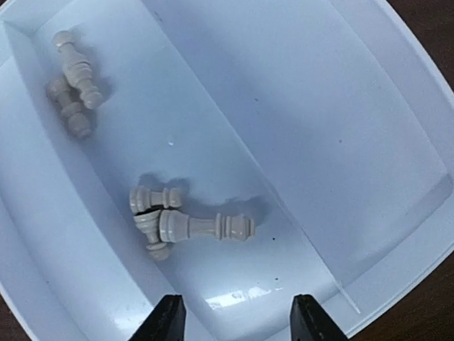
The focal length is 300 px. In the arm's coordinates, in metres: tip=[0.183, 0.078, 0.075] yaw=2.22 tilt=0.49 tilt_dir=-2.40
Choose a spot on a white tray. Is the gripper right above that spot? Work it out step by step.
White tray: pixel (268, 85)
Where the gripper would land: (243, 259)
Error right in the picture ≈ 0.015 m
Error up in the picture ≈ 0.096 m
Picture right, in the arm's axes = (cos(yaw), sin(yaw)) = (cos(2.22), sin(2.22)) = (-0.605, 0.797)
Picture up, in the arm's axes = (-sin(yaw), cos(yaw)) = (-0.797, -0.605)
Move = error right × picture right + error up × picture up = 0.015 × (-0.605, 0.797) + 0.096 × (-0.797, -0.605) = (-0.086, -0.046) m
New position = tip + move = (0.183, 0.078) + (-0.086, -0.046) = (0.097, 0.032) m
Length of the move = √((-0.086)² + (-0.046)²) = 0.098 m
Lined up (within 0.02 m)? 0.098 ≥ 0.02, so no
